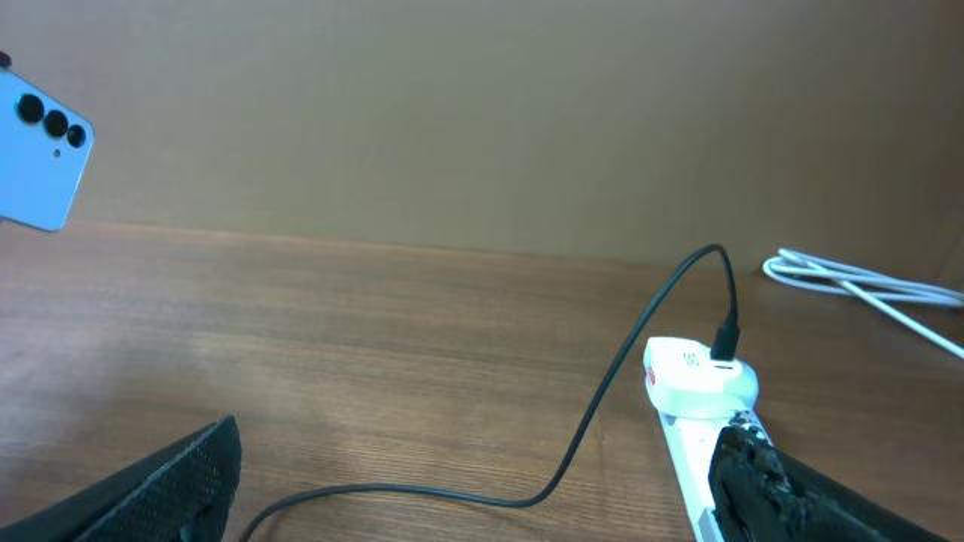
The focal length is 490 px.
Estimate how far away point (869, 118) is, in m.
0.53
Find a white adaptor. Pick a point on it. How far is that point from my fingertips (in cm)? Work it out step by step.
Where the fingertips would meet: pixel (476, 448), depth ≈ 9.5 cm
White adaptor: pixel (701, 389), depth ≈ 32.4 cm
Forward = object depth − fingertip depth = 32.4 − 9.5 = 22.9 cm
Right of the fingertips ≈ 14.9 cm
Down from the fingertips ≈ 4.5 cm
Straight-line distance = √(forward² + right² + down²) = √(22.9² + 14.9² + 4.5²) = 27.7 cm
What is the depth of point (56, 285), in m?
0.51
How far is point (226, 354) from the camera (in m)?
0.42
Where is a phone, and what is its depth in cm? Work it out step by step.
Pixel: (45, 133)
Opposite edges: (47, 95), (47, 231)
Apparent size = 231 − 95 = 136 px
Actual size ≈ 7.1 cm
Distance = focal length × actual size ÷ apparent size = 490 × 7.1 ÷ 136 = 25.6 cm
